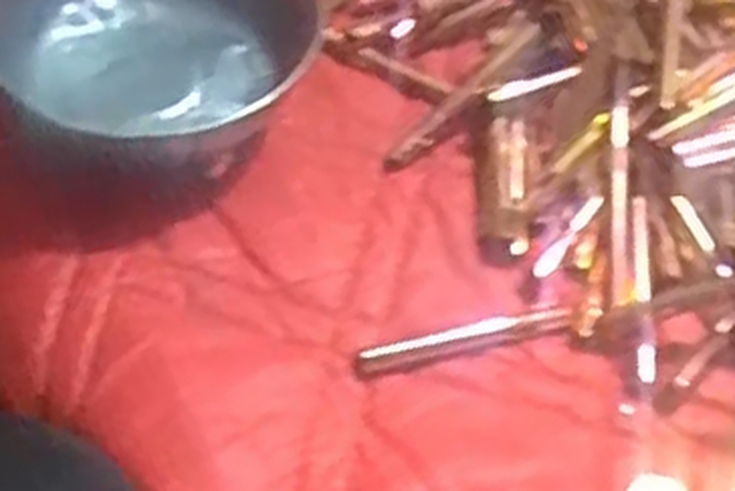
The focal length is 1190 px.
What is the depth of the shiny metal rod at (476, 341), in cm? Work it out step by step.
Edge pixels: (353, 367), (573, 312)
True size ≈ 9.0 cm
Size in pixels = √((573 - 353)² + (367 - 312)²) = 227 px
Distance = focal length × true size / size in pixels = 1190 × 9.0 / 227 = 47.2 cm
